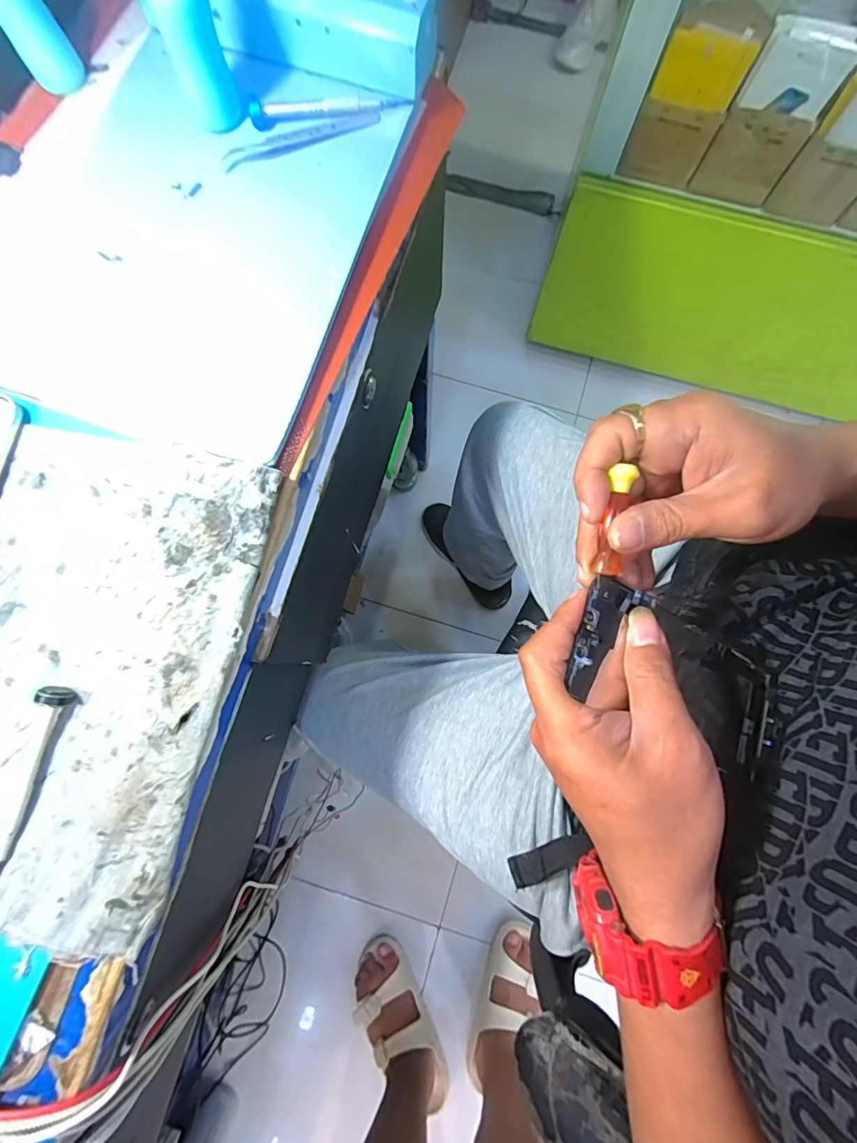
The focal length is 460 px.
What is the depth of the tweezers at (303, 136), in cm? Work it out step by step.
Edge pixels: (222, 162), (382, 109)
Real size across the view ≈ 12.0 cm
Size in pixels = √((382 - 222)² + (162 - 109)²) = 169 px
Depth = focal length · real size / size in pixels = 460 · 12.0 / 169 = 32.7 cm
